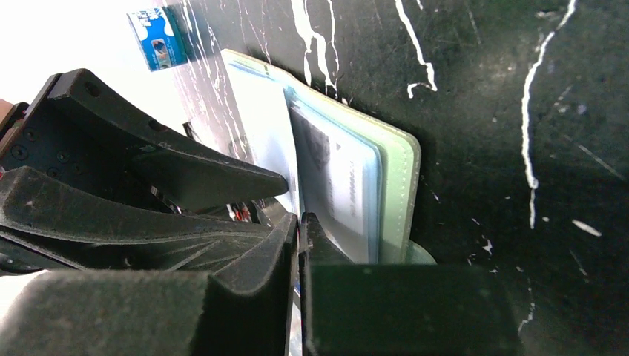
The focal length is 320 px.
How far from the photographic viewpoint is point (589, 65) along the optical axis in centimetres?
5.1

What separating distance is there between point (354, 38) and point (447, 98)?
38mm

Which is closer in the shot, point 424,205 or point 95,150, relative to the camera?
point 424,205

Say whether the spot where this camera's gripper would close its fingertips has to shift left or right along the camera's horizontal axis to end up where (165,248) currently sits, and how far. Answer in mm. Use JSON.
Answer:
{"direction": "left", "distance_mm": 65}

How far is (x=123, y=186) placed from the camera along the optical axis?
0.572ft

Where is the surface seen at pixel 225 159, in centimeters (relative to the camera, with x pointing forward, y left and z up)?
(18.1, 5.1, 1.2)

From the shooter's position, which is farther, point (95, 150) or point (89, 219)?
point (95, 150)

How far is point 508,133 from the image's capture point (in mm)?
67

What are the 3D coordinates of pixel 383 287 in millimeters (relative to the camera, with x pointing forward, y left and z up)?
(32, -7, -11)

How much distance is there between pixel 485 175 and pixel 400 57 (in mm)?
38

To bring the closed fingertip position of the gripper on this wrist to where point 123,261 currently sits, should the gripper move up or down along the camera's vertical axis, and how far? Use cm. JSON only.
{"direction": "down", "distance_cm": 2.0}

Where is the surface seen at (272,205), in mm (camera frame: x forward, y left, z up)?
(284, 37, -21)

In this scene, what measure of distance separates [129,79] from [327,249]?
658 millimetres

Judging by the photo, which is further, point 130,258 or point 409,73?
point 130,258

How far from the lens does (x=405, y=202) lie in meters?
0.101

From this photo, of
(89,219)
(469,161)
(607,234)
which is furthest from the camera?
(89,219)

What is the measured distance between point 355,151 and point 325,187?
3.7 centimetres

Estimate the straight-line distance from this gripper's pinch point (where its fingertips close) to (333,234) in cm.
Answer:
1.8

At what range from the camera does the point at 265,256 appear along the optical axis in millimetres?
90

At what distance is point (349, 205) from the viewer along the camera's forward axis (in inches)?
4.96

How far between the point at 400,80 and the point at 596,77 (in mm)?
45

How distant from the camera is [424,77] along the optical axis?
81 millimetres

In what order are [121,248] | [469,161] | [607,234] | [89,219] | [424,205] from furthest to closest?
[121,248] → [89,219] → [424,205] → [469,161] → [607,234]

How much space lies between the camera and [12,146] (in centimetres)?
12.5

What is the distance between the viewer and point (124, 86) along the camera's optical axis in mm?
607

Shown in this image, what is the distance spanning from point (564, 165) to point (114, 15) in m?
0.700

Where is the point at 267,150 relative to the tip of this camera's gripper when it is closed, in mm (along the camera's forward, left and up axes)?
(53, 22, 37)
